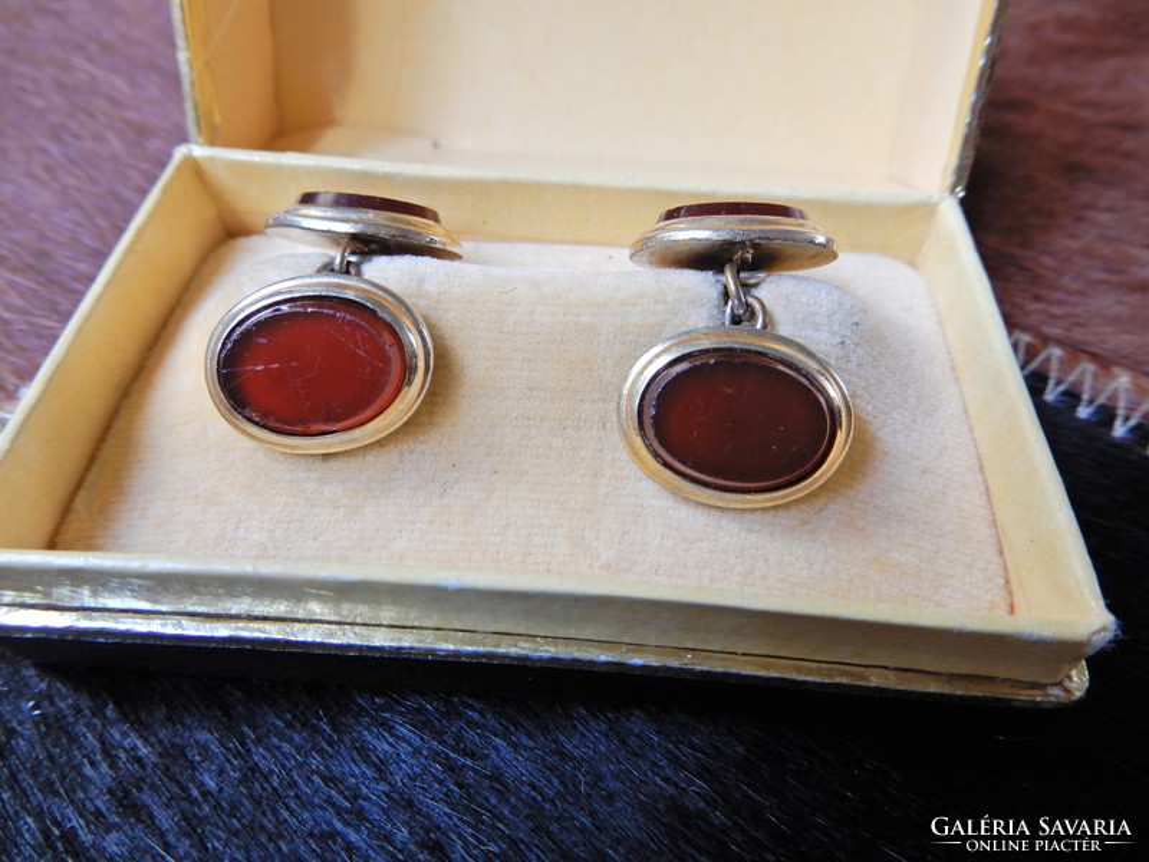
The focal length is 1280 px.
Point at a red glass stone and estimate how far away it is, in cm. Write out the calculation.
Pixel: (737, 421)
Opposite edges: (639, 405), (833, 436)
Apparent size = √((833 − 639)² + (436 − 405)²) = 196 px
Physical size ≈ 1.4 cm
Depth = focal length × physical size ÷ apparent size = 1280 × 1.4 ÷ 196 = 9.1 cm
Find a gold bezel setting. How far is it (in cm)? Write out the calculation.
Pixel: (336, 290)
Opposite edges: (204, 368), (431, 351)
Apparent size = √((431 − 204)² + (368 − 351)²) = 228 px
Physical size ≈ 1.7 cm
Depth = focal length × physical size ÷ apparent size = 1280 × 1.7 ÷ 228 = 9.5 cm
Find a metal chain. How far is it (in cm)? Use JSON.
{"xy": [740, 295], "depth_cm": 9.9}
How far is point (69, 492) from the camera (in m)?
0.094
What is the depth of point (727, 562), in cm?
9.1
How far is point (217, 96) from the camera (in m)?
0.112
